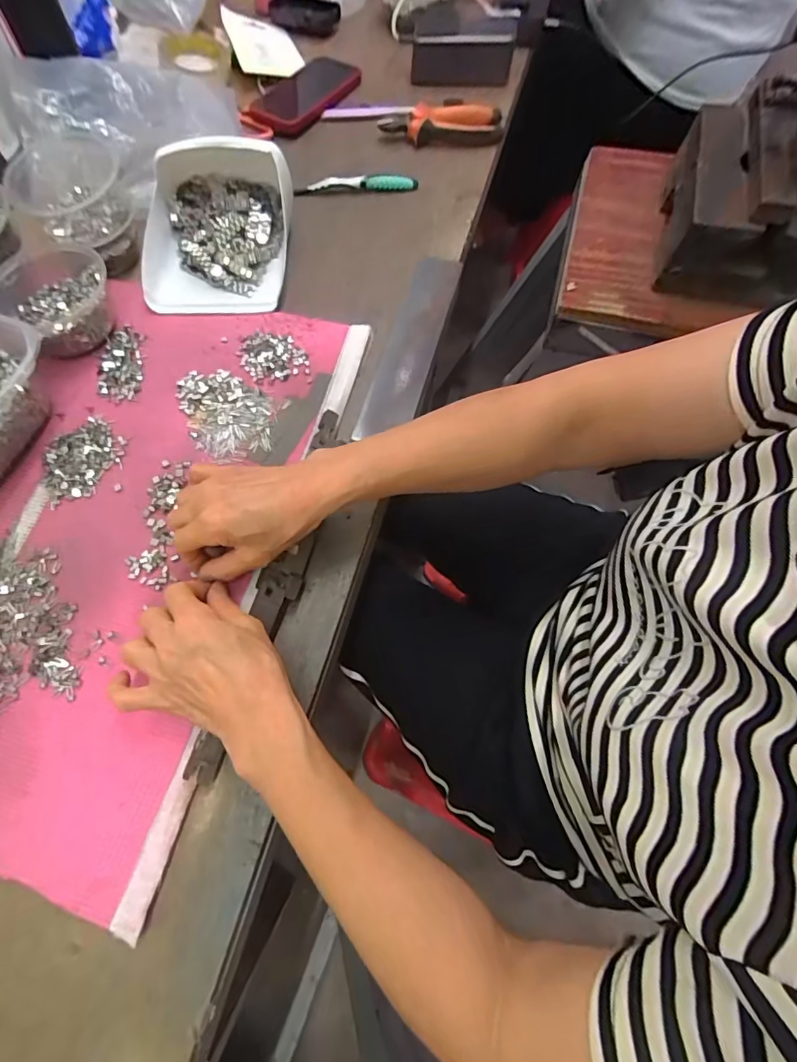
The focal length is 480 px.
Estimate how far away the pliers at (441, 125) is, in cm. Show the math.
Opposite edges: (377, 125), (502, 125)
True span parallel to the image plane ≈ 16.0 cm
Apparent span = 502 - 377 = 125 px
Depth = focal length * true span / apparent span = 480 * 16.0 / 125 = 61.4 cm
